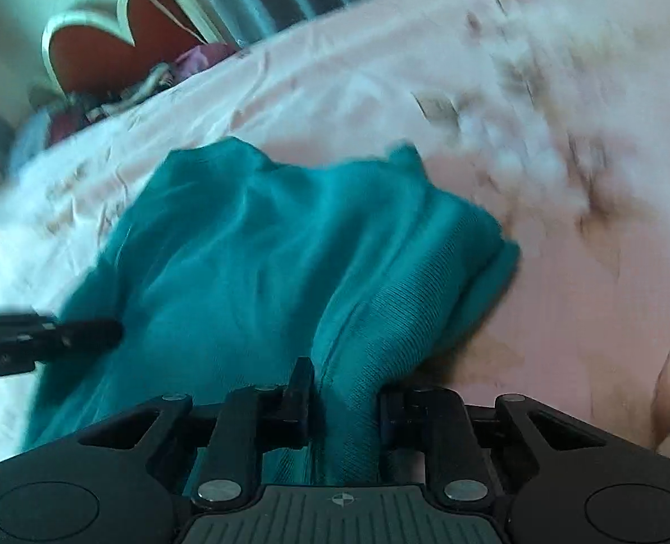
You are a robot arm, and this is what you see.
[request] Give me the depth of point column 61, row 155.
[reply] around 66.5 cm
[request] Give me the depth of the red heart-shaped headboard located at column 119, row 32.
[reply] around 150.2 cm
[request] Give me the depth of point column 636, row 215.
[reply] around 15.6 cm
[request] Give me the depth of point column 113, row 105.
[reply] around 151.3 cm
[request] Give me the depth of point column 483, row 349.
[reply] around 16.3 cm
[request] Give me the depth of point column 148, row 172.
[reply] around 41.3 cm
